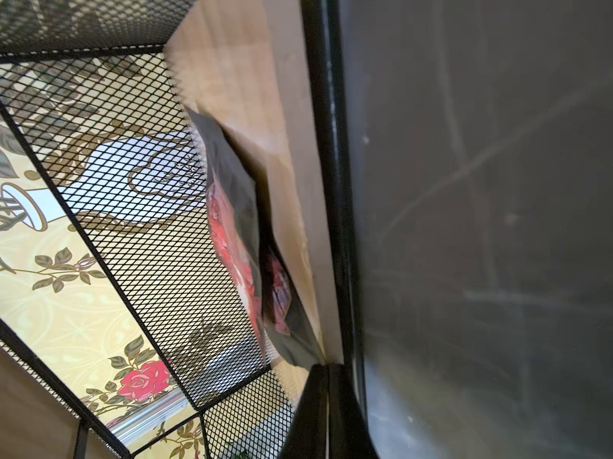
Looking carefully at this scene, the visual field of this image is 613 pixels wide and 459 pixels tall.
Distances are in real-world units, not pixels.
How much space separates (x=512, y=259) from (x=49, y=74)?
1.416 ft

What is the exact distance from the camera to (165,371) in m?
0.64

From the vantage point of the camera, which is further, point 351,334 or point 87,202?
point 87,202

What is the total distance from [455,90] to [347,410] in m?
0.07

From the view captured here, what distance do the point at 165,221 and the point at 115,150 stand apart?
4.78 inches

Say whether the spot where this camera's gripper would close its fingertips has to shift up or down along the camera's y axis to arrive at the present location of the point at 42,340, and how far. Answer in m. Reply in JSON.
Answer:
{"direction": "down", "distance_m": 0.116}

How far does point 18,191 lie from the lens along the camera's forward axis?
33.2 centimetres

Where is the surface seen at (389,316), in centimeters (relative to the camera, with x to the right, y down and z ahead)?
(2.4, 2.3, 7.2)

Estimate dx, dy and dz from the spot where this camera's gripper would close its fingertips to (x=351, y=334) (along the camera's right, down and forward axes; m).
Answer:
(0.010, -0.014, 0.001)

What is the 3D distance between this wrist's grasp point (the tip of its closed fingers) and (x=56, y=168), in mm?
417

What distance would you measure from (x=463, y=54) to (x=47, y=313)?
59.1cm

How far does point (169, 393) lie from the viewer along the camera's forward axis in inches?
26.84

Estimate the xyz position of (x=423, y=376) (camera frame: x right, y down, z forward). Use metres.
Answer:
(0.032, 0.037, 0.068)

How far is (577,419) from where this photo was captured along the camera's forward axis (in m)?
0.04

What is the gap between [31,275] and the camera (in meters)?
0.39

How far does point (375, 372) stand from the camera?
0.09 metres

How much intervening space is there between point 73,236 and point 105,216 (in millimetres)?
47

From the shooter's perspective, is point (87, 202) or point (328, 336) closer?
point (328, 336)

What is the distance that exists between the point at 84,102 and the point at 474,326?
430mm

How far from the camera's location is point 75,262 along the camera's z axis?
1.331 ft

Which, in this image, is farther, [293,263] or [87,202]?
[87,202]

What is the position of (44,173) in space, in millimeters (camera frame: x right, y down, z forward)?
(-314, -63, 331)

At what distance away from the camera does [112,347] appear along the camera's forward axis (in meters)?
0.52

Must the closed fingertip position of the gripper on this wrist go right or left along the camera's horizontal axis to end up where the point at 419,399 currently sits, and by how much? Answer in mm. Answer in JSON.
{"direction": "right", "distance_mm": 26}

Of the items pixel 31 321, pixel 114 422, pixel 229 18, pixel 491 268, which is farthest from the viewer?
pixel 114 422

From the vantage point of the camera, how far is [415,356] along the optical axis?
6.8 centimetres

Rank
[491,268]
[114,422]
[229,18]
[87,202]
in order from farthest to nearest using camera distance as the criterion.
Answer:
1. [114,422]
2. [87,202]
3. [229,18]
4. [491,268]
